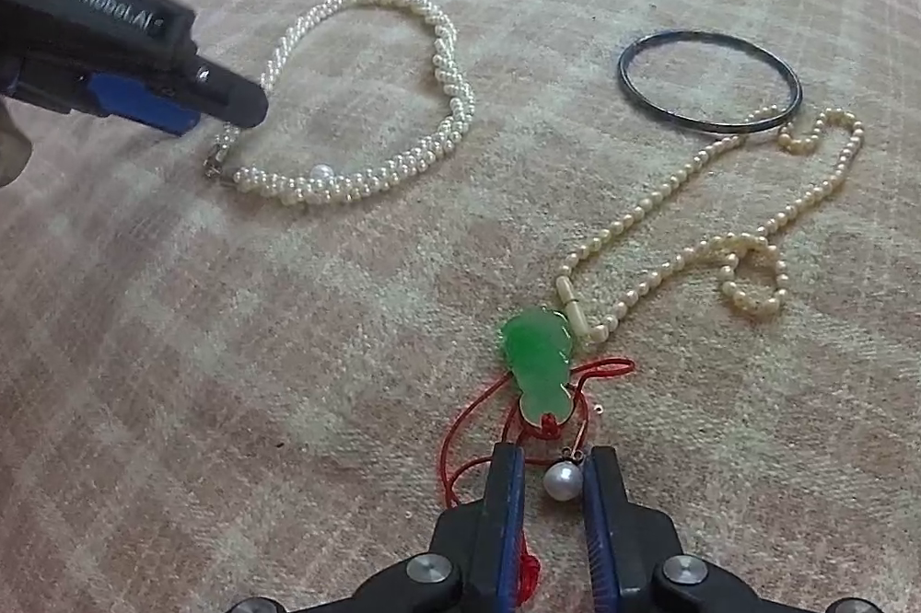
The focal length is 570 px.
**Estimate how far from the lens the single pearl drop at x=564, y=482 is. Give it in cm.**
11.9 cm

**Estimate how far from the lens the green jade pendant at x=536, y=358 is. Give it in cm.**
13.5 cm

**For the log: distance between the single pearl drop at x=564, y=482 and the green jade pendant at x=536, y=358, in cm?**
3.1 cm

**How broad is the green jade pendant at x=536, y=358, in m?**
0.015 m

